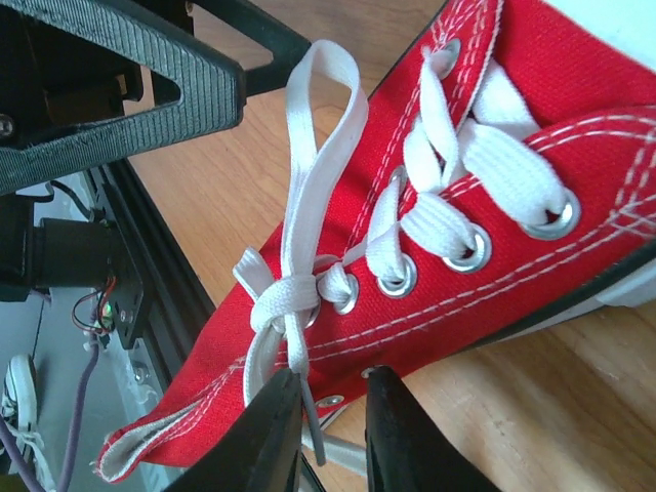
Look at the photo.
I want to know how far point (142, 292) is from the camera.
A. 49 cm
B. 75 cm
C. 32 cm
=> C. 32 cm
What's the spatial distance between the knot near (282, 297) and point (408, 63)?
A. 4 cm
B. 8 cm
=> B. 8 cm
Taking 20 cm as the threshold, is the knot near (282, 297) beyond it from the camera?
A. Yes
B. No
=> B. No
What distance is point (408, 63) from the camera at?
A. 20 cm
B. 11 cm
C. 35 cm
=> B. 11 cm
